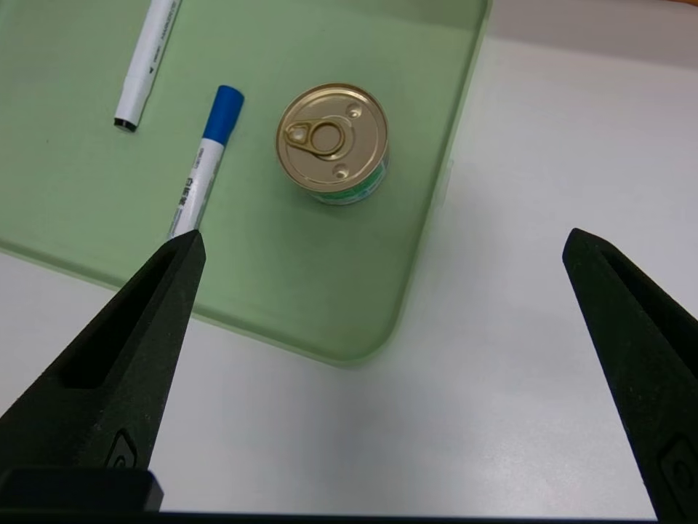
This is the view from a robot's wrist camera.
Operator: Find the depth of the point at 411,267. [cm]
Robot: That's 28.8 centimeters.
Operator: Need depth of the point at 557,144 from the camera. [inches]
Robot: Estimated at 11.2 inches.
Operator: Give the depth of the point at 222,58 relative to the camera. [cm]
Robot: The camera is 33.3 centimeters from the point at 222,58.
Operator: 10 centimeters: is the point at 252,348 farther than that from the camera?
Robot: yes
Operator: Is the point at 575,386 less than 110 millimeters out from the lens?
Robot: no
